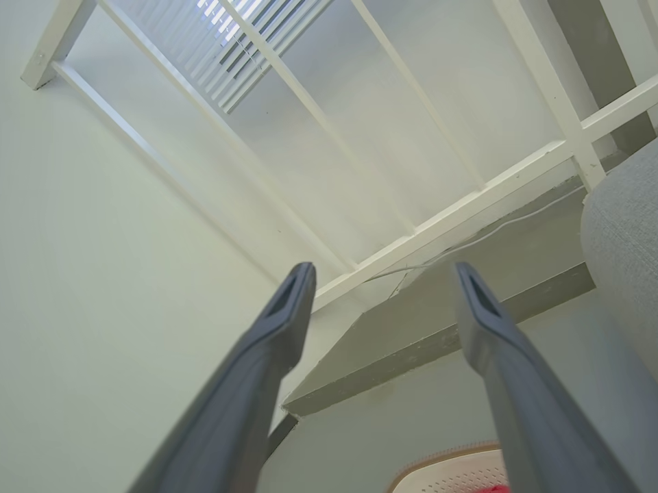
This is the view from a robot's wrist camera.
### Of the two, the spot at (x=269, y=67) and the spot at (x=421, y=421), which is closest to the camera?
spot at (x=421, y=421)

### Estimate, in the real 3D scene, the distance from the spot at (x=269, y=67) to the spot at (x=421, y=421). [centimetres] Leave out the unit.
89.9

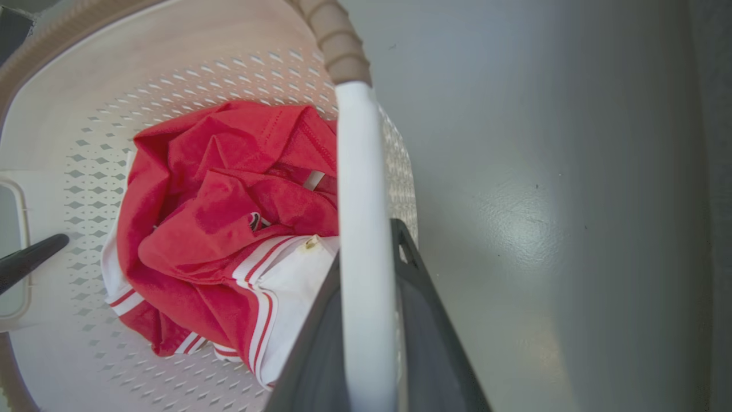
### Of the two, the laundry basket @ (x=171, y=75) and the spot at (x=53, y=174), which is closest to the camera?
laundry basket @ (x=171, y=75)

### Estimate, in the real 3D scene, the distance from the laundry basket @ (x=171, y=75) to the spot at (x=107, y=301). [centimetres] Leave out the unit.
17.2

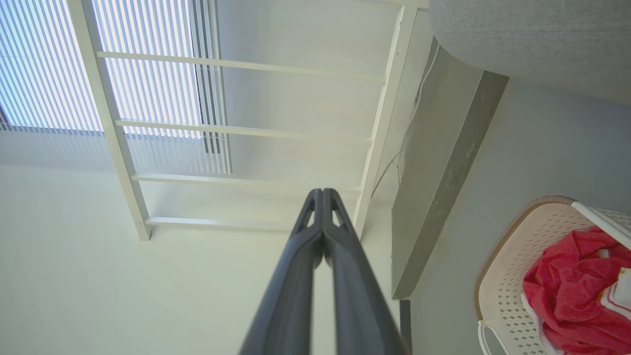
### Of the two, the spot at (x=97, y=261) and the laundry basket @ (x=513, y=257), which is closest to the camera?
laundry basket @ (x=513, y=257)

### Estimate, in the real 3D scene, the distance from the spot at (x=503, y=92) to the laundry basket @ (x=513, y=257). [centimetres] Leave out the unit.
39.8

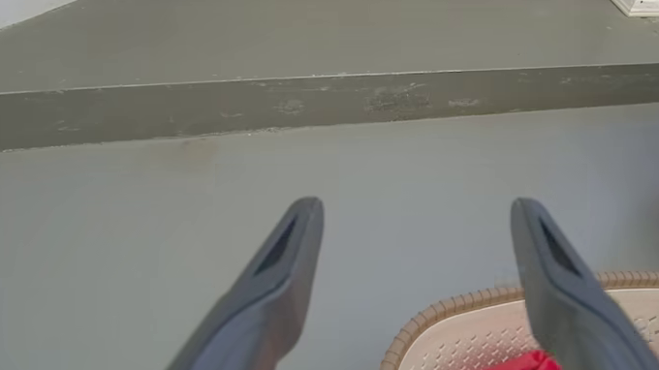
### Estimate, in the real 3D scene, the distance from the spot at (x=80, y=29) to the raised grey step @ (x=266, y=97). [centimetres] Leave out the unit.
23.7

